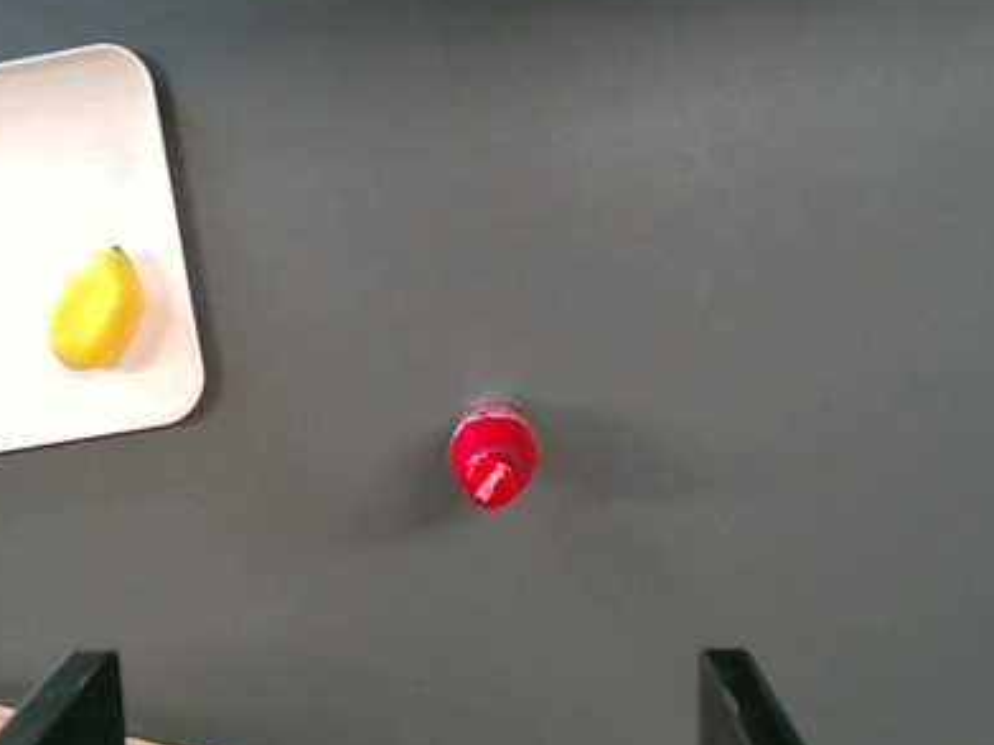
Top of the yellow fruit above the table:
1.5in
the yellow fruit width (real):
2.0in
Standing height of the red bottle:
4.3in
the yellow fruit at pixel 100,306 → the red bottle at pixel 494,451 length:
11.0in
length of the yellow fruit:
3.2in
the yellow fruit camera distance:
25.3in
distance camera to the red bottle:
22.7in
